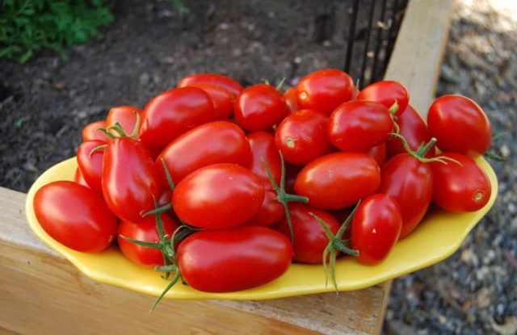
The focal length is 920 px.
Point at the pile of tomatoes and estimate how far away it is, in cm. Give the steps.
Location: (266, 175)
Endpoints: (34, 204), (486, 149)
Size in the image = √((486 - 34)² + (204 - 149)²) = 455 px
Actual size ≈ 27.8 cm
Depth = focal length × actual size / size in the image = 920 × 27.8 / 455 = 56.2 cm
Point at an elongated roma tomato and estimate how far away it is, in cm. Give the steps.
Location: (233, 258)
Endpoints: (178, 264), (292, 252)
Size in the image = √((292 - 178)² + (264 - 252)²) = 115 px
Actual size ≈ 6.6 cm
Depth = focal length × actual size / size in the image = 920 × 6.6 / 115 = 52.8 cm
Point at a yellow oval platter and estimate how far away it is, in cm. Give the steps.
Location: (290, 283)
Endpoints: (48, 244), (464, 238)
Size in the image = √((464 - 48)² + (244 - 238)²) = 416 px
Actual size ≈ 25.2 cm
Depth = focal length × actual size / size in the image = 920 × 25.2 / 416 = 55.7 cm
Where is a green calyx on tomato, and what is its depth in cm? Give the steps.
Location: (335, 245)
Endpoints: (325, 286), (359, 200)
Size in the image = √((359 - 325)² + (286 - 200)²) = 92 px
Actual size ≈ 5.4 cm
Depth = focal length × actual size / size in the image = 920 × 5.4 / 92 = 54.0 cm
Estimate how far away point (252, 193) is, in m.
0.526
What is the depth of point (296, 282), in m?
0.543
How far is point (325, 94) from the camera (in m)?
0.603
